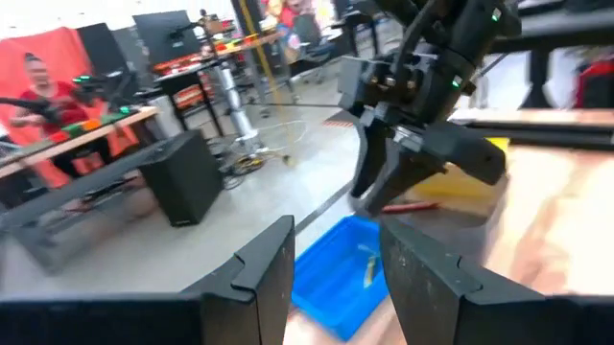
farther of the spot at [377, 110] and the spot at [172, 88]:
The spot at [172, 88].
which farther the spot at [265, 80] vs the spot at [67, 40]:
The spot at [265, 80].
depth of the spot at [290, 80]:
4.8 meters.
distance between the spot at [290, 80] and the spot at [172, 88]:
2.1 meters.
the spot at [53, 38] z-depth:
2.7 meters.
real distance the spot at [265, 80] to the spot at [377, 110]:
4.5 meters.
